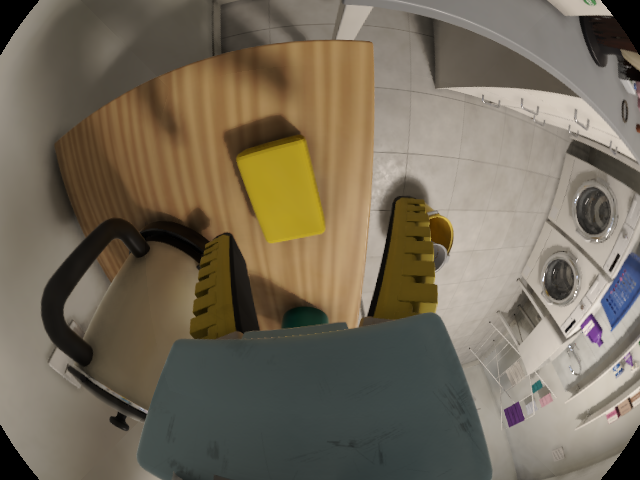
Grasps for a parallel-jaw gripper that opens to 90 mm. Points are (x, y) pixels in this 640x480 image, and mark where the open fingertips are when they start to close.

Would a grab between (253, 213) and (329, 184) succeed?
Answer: Yes

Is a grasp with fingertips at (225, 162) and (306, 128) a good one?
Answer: No

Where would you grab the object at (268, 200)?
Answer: [[246, 197], [327, 178]]

